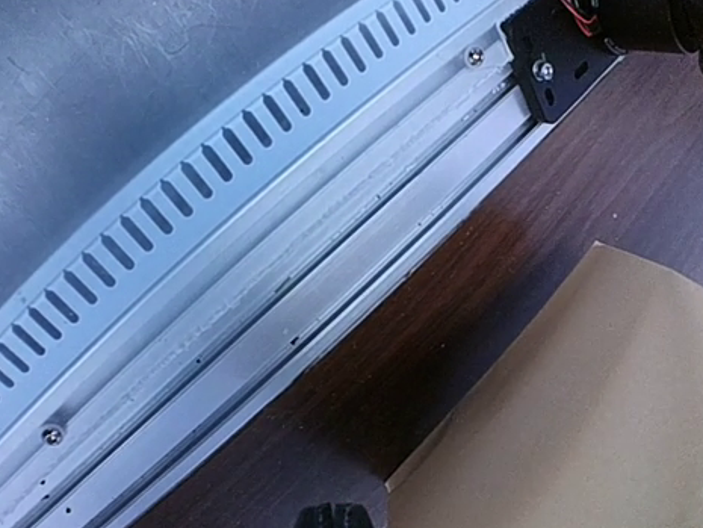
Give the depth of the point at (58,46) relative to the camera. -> I'd estimate 157 mm.
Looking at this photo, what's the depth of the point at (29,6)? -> It's 146 mm away.
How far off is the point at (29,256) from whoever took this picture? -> Roughly 176 mm from the viewpoint.
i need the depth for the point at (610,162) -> I'd say 331 mm.
